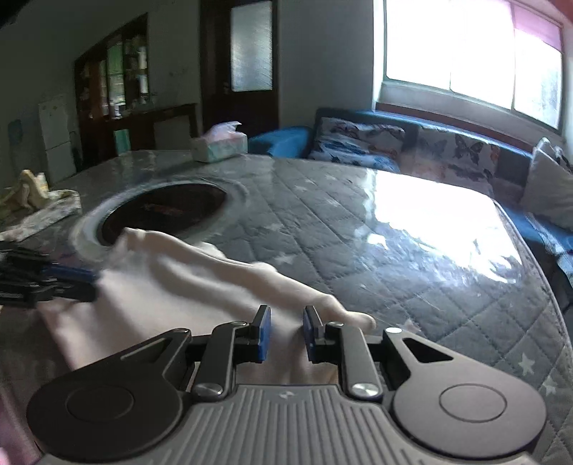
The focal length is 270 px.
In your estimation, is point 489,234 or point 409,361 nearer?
point 409,361

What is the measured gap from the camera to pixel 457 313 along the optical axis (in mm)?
198

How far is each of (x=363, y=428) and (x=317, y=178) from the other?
44.7 cm

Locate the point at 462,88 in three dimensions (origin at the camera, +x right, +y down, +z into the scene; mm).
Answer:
(1685, -1525, 1778)

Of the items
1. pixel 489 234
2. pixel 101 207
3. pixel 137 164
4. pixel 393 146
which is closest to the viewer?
pixel 489 234

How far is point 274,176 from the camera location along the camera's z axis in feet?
1.55

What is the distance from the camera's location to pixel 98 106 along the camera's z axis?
3015mm

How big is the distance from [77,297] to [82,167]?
469.2 cm

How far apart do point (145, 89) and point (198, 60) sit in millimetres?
1003

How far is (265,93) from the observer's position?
2135 millimetres

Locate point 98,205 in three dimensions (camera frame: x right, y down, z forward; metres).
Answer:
(-0.372, -0.084, 0.426)

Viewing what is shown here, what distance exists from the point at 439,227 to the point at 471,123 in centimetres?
170.7

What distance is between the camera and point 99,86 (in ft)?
9.39

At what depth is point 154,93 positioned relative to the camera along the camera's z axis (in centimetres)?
232.6

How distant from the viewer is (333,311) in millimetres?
157

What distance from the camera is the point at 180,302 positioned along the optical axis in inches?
6.97

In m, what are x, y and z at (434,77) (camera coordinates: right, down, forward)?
(1.450, -1.668, 1.908)

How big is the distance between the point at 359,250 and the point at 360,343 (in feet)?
0.69

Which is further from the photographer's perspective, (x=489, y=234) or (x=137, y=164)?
(x=137, y=164)

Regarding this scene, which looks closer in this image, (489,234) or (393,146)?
(489,234)

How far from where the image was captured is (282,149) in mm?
1451

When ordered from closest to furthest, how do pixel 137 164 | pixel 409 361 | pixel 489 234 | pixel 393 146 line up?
pixel 409 361, pixel 489 234, pixel 137 164, pixel 393 146

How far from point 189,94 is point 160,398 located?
2.88 m
